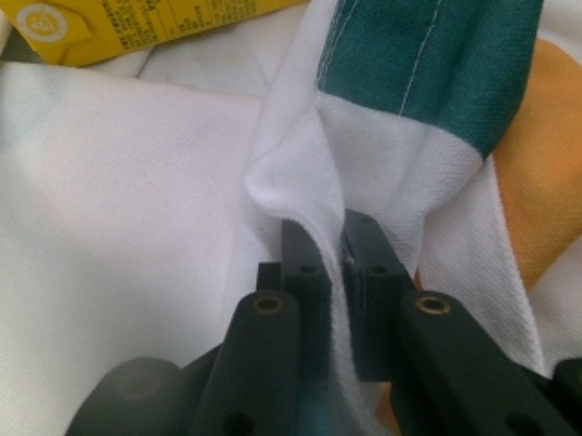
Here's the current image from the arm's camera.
What's the camera depth reading for the spot at pixel (x=22, y=226), in centimeters?

Approximately 12.2 centimetres.

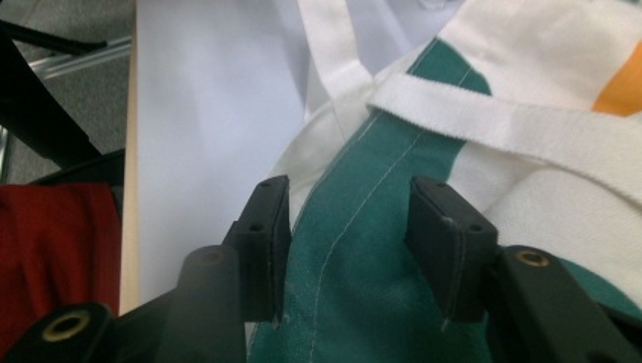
What's the camera depth reading for the spot at pixel (x=339, y=220), in centimeters?

Approximately 10.7 centimetres.

